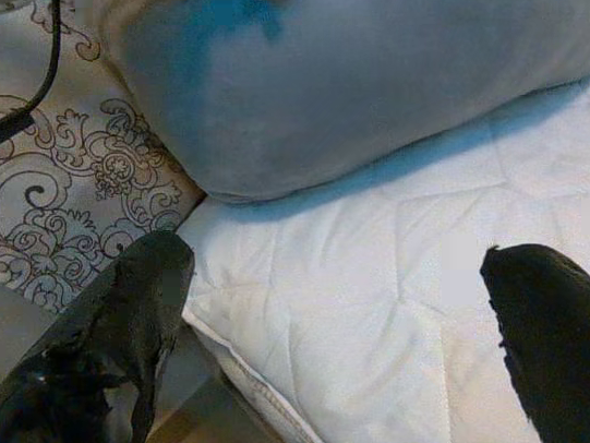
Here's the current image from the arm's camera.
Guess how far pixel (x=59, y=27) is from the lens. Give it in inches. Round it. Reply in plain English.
The depth is 14 inches.
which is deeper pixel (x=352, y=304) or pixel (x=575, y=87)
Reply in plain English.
Pixel (x=575, y=87), it's more distant.
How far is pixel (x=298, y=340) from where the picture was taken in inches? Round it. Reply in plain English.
Approximately 14 inches.
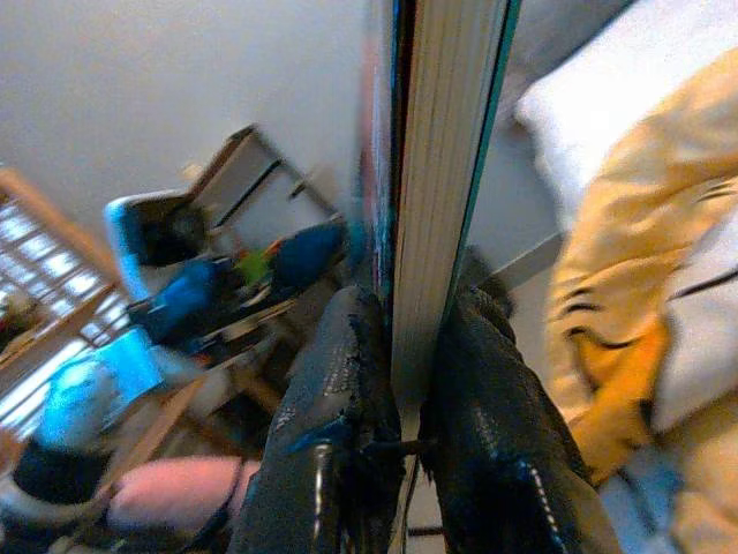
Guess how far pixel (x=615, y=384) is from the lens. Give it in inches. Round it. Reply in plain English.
The depth is 11 inches.
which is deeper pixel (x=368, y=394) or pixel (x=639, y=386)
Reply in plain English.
Pixel (x=639, y=386), it's more distant.
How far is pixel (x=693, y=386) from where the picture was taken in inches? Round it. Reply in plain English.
Approximately 10 inches.
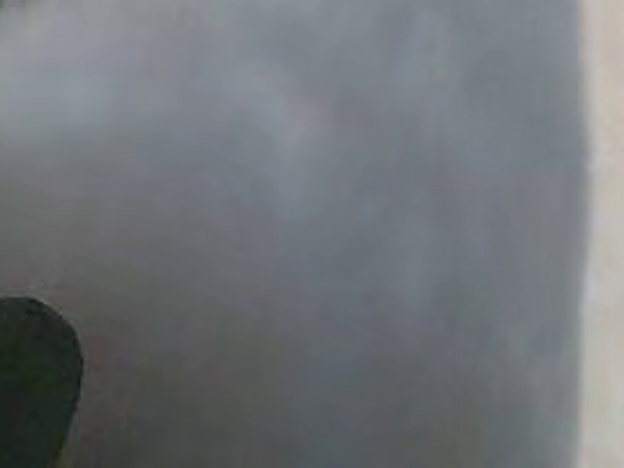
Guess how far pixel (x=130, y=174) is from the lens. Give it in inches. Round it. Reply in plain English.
The depth is 7 inches.
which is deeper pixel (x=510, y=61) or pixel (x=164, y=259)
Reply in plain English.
Pixel (x=510, y=61), it's more distant.
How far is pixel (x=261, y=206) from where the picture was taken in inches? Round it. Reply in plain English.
Approximately 8 inches.
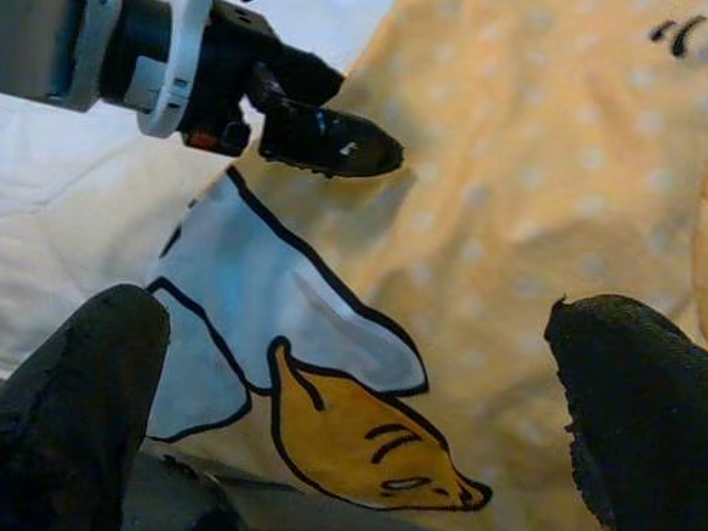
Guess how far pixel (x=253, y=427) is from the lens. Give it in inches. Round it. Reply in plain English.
The depth is 14 inches.
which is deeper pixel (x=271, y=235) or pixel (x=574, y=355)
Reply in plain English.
Pixel (x=271, y=235), it's more distant.
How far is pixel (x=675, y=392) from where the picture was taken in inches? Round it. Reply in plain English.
Approximately 3 inches.
